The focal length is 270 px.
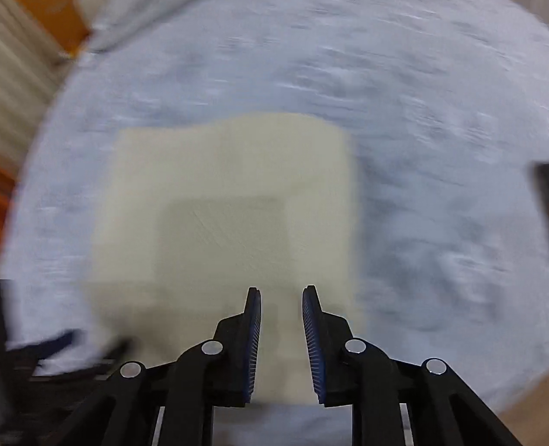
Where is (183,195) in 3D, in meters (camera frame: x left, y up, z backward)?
(0.082, 0.025, -0.230)

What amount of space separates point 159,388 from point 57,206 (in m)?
0.55

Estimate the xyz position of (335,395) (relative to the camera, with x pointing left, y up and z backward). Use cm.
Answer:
(-1.8, -5.1, -6.6)

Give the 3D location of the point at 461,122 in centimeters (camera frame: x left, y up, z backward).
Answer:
(-22.5, 12.4, -25.0)

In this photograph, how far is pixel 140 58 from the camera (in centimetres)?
58.9

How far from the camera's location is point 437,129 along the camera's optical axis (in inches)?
10.07

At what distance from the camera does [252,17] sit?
1.617 ft

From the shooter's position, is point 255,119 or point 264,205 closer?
point 264,205

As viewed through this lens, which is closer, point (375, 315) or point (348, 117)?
point (375, 315)

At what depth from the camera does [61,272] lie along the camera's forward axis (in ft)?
1.14

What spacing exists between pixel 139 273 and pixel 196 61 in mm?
452

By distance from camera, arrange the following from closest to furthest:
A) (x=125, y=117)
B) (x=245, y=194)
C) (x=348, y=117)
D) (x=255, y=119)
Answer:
(x=245, y=194) → (x=255, y=119) → (x=348, y=117) → (x=125, y=117)

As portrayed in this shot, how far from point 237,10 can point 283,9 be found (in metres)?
0.16

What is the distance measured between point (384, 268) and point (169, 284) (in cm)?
18.4

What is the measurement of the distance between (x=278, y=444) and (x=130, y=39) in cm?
120.0

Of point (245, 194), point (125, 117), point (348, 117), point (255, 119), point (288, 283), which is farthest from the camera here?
point (125, 117)

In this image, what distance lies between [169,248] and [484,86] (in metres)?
0.46

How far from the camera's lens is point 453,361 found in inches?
6.60

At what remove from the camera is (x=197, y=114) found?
376 millimetres

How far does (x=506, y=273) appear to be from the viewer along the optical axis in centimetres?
17.9

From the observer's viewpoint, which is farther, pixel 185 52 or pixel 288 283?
pixel 185 52

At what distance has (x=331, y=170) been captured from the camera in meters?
0.22

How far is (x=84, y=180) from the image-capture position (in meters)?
0.42
